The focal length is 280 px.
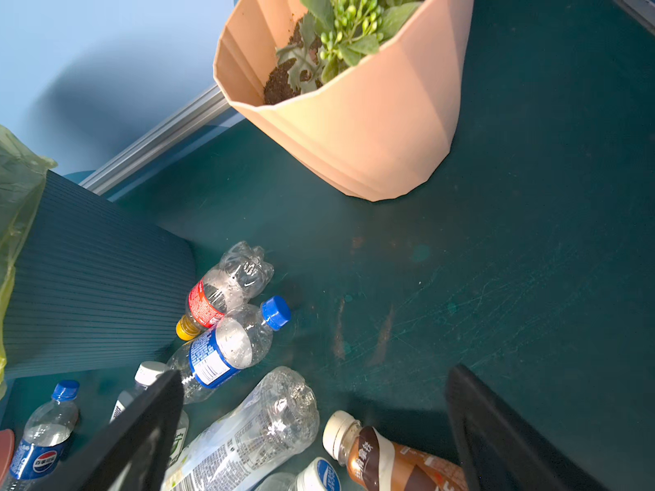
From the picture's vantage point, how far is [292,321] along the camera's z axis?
12.78 inches

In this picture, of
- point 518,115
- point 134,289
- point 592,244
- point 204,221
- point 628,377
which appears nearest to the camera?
point 628,377

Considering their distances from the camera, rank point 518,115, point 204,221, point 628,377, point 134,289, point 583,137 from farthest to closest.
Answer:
1. point 204,221
2. point 134,289
3. point 518,115
4. point 583,137
5. point 628,377

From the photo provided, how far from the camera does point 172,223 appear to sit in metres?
0.489

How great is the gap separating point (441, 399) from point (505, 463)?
7.68 inches

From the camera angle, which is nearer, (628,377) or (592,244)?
(628,377)

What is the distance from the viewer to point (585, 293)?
0.225 meters

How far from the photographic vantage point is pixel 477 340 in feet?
0.804

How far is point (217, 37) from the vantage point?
0.365m

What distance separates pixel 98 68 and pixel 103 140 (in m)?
0.143

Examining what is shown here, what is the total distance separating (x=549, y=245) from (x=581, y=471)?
22.8 centimetres

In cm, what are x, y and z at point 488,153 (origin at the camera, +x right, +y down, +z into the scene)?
(15.7, -8.7, 28.2)

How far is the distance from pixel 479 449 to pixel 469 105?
31.6 cm

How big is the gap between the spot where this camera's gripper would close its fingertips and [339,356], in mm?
203

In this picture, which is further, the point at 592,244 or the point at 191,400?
the point at 191,400

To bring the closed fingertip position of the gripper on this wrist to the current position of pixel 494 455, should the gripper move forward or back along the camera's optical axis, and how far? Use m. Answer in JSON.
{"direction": "back", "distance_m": 0.023}

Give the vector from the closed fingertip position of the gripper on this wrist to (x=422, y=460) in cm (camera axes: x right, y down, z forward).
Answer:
(7.4, 9.7, 11.3)

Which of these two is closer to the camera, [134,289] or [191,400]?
[191,400]

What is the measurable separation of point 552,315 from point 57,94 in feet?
2.220

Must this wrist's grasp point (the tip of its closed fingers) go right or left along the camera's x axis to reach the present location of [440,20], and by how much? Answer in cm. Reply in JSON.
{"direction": "right", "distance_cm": 6.9}

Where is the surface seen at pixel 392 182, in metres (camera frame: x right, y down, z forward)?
(0.060, -0.058, 0.266)

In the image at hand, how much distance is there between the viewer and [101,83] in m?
0.384

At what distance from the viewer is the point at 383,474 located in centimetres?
21.1

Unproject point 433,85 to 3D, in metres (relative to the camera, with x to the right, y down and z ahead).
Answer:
(0.069, -0.099, 0.180)

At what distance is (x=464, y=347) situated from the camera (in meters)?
0.248

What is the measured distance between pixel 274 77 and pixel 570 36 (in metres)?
0.296

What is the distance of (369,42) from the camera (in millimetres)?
139
